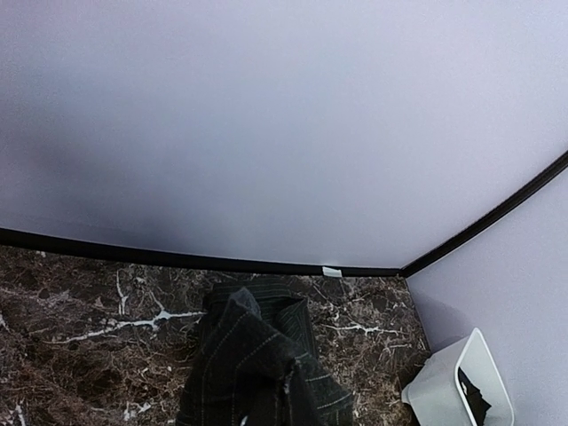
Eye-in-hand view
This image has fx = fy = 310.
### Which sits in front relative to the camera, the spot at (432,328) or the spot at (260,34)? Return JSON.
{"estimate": "spot at (260,34)"}

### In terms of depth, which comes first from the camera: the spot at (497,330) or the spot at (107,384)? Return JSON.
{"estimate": "spot at (107,384)"}

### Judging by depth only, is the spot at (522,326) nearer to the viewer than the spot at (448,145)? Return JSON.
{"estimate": false}

